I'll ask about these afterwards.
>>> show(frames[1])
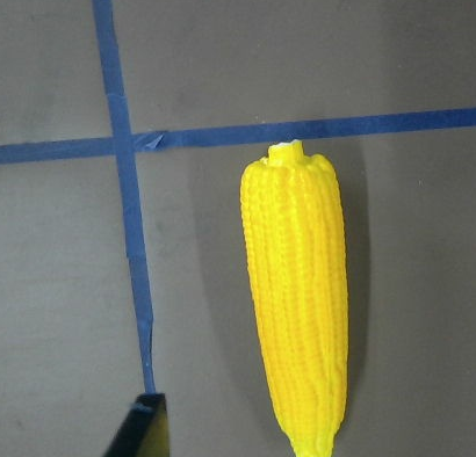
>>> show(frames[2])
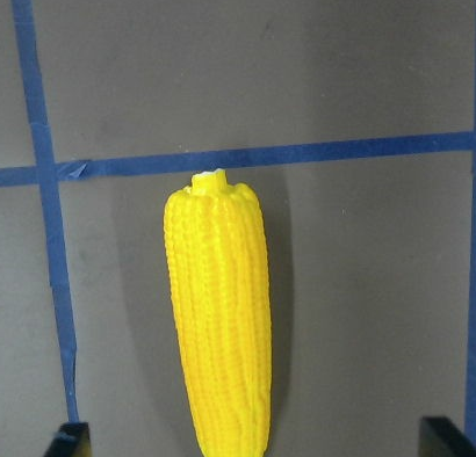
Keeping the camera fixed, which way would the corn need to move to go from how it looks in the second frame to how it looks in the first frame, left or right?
Right
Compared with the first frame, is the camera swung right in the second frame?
Yes
